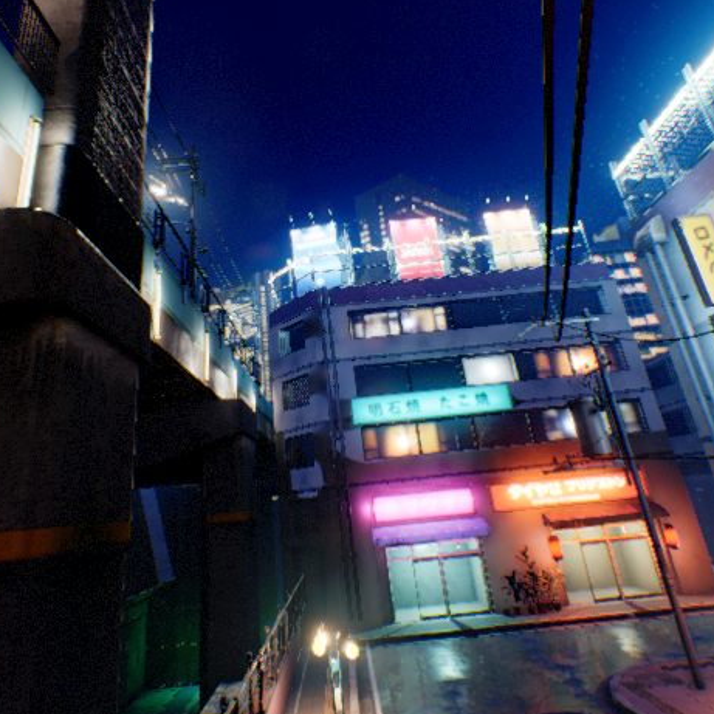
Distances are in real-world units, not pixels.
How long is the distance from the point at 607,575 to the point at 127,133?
28370 mm

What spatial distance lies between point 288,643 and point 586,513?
14.8 m

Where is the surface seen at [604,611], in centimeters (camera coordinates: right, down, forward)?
(978, 996, 2173)

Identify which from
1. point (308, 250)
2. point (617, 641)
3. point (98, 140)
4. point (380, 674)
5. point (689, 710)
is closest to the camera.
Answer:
point (98, 140)

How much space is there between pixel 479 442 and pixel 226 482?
12473mm

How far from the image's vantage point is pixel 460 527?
76.1ft

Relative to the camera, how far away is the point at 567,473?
2493 centimetres

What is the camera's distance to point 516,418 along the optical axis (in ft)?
84.2

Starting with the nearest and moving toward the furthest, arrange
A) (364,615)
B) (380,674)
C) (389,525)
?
(380,674) < (364,615) < (389,525)

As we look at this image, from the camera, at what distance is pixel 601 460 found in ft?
80.8

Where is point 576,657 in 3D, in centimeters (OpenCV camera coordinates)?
(684, 932, 1727)

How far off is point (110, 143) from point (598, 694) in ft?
57.6

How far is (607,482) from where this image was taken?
80.3 ft

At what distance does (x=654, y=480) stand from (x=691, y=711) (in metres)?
13.7

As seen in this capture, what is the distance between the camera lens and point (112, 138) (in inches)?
348

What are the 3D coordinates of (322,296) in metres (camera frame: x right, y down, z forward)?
(-1.91, -3.36, 26.41)

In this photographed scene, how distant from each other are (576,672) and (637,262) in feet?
41.8

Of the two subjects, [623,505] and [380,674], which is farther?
[623,505]

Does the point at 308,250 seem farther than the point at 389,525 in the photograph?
Yes

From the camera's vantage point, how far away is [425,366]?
86.0 ft

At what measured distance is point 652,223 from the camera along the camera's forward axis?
51.2 ft

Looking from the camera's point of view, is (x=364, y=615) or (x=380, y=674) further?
(x=364, y=615)

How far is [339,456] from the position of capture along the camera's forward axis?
2425cm
